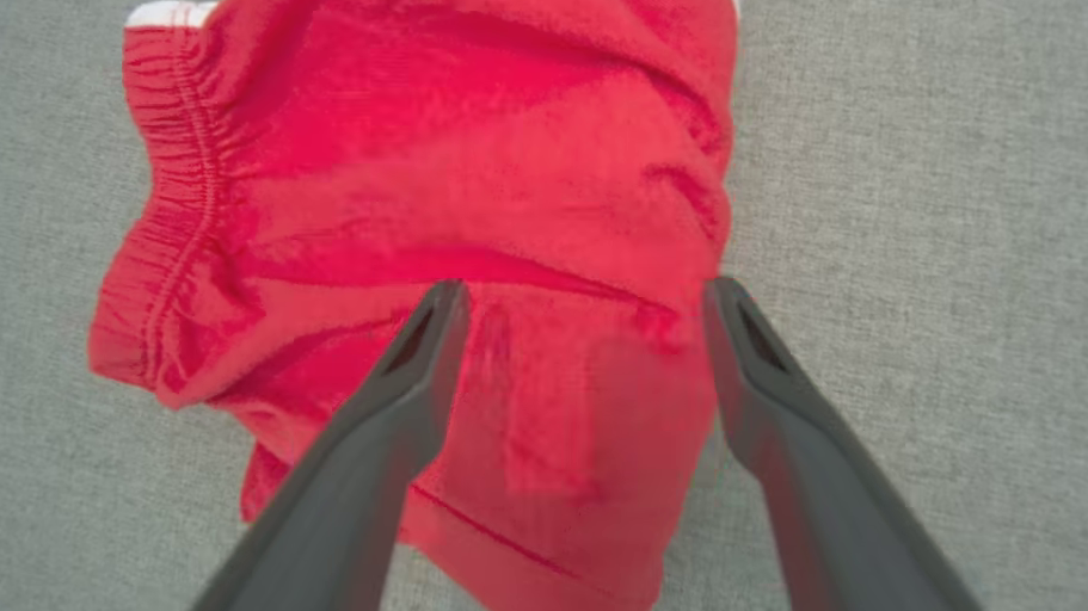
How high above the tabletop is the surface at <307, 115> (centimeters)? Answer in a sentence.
Measured up from the tabletop, the surface at <307, 115> is at 3.7 centimeters.
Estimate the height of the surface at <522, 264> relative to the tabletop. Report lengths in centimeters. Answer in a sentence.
Measured up from the tabletop, the surface at <522, 264> is at 4.5 centimeters.
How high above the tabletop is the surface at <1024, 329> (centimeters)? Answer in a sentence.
Relative to the tabletop, the height of the surface at <1024, 329> is 0.0 centimeters.
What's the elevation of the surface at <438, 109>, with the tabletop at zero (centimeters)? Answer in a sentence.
Relative to the tabletop, the height of the surface at <438, 109> is 4.2 centimeters.
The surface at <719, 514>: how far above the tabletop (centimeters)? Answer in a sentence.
Relative to the tabletop, the height of the surface at <719, 514> is 0.0 centimeters.
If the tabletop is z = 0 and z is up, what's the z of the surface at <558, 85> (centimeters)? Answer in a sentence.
Measured up from the tabletop, the surface at <558, 85> is at 4.6 centimeters.
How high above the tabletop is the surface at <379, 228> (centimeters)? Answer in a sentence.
Measured up from the tabletop, the surface at <379, 228> is at 4.0 centimeters.
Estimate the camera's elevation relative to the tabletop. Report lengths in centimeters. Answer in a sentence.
The lens's height over the tabletop is 17.5 centimeters.
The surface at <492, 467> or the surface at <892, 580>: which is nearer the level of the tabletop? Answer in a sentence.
Of the surface at <492, 467> and the surface at <892, 580>, the surface at <492, 467> is lower.
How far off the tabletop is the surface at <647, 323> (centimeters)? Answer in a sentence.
Measured up from the tabletop, the surface at <647, 323> is at 4.2 centimeters.
